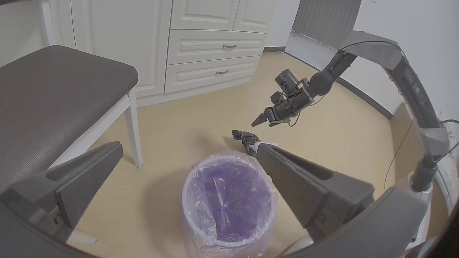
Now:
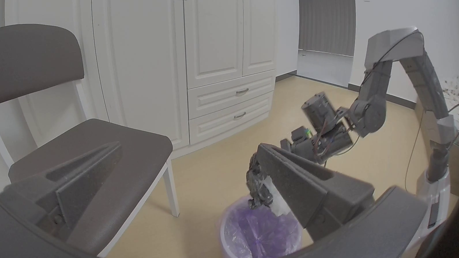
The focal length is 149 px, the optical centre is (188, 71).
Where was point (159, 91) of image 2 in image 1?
[138, 25]
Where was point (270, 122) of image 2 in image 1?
[251, 87]
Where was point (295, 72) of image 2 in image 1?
[283, 48]
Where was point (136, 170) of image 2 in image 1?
[83, 97]
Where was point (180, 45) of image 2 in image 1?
out of view
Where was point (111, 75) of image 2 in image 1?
out of view
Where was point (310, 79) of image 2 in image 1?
[297, 58]
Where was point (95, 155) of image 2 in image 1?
on the gripper
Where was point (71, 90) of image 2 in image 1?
[36, 11]
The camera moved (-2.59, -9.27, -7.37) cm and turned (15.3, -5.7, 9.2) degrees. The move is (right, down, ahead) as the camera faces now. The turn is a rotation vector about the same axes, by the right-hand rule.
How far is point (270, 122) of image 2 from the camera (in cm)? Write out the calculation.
Same point in image 1: (251, 87)
Lens distortion: too large to triangulate
Depth by eye ≈ 114.2 cm
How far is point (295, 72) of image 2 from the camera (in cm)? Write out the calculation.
Same point in image 1: (283, 48)
Lens distortion: too large to triangulate
Depth by eye ≈ 236.7 cm
